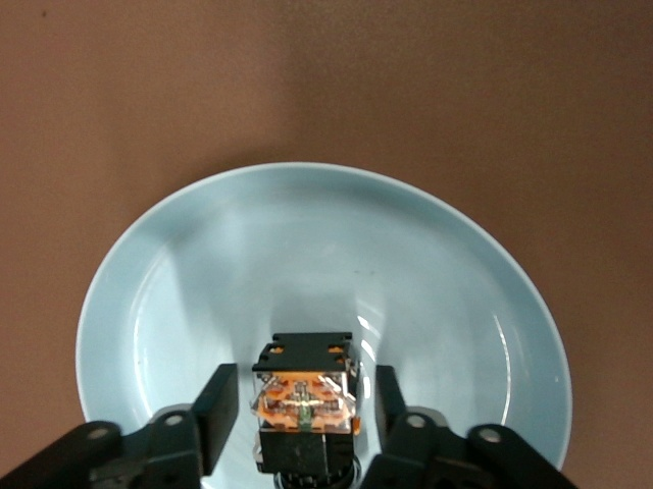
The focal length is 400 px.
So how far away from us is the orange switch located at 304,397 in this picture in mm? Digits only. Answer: 132
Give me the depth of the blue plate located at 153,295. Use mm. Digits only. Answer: 157
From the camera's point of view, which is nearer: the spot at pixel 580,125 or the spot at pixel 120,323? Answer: spot at pixel 580,125
